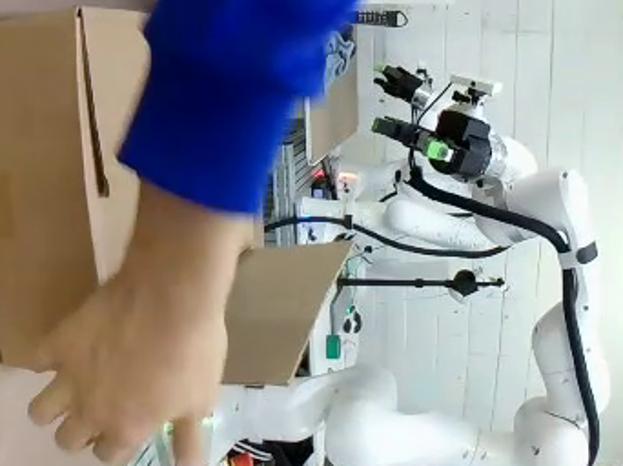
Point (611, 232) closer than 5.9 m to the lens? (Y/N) Y.
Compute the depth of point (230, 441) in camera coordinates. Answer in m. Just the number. 1.07
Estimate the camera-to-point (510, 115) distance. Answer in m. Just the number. 3.49
